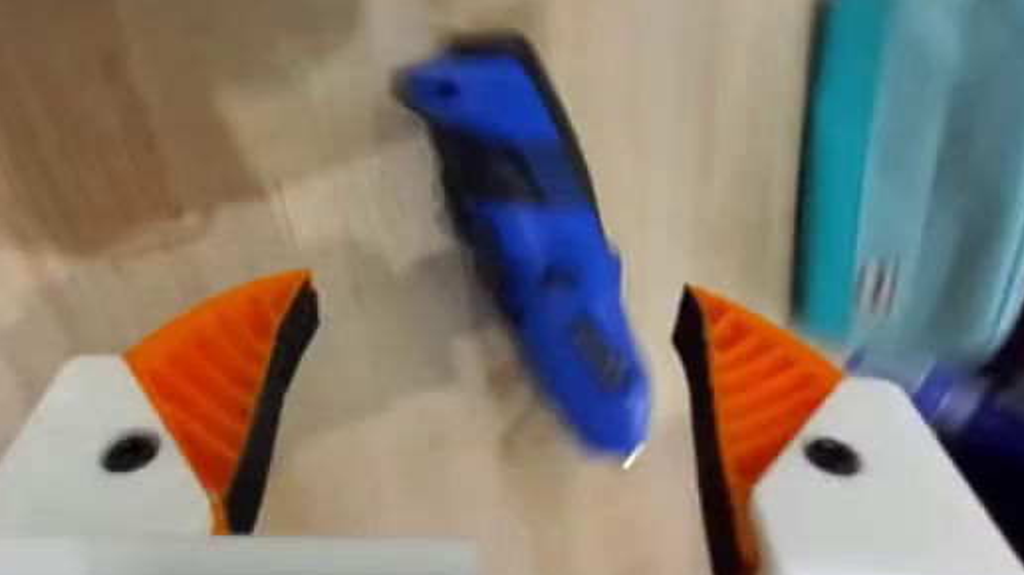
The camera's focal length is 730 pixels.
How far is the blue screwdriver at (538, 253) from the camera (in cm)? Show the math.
Real size: about 5.1 cm
Edges: (480, 279), (602, 226)
Apparent size = sqrt((602 - 480)^2 + (279 - 226)^2) = 133 px
Distance = focal length * real size / apparent size = 730 * 5.1 / 133 = 28.0 cm
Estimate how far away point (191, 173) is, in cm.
22.6
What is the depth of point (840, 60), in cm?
34.7
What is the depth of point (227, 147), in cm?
22.9
